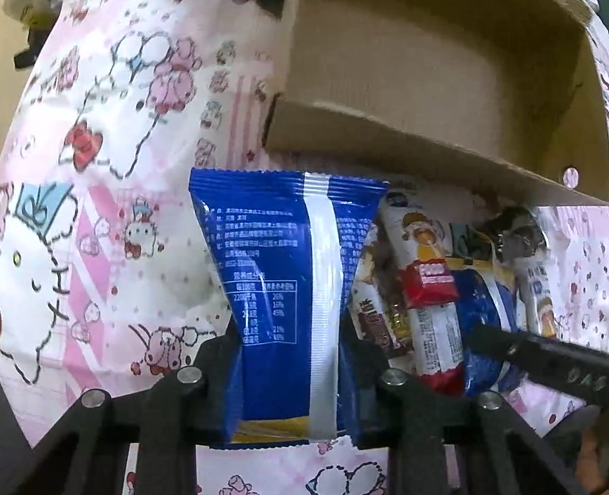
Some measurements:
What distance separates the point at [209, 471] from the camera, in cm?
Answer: 16.3 cm
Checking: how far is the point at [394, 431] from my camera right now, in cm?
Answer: 6.3 cm
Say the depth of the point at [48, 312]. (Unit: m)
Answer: 0.155 m
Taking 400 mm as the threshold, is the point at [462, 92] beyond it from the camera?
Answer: Nope
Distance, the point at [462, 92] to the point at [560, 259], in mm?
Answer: 198 mm
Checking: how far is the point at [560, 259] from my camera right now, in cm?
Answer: 26.0 cm
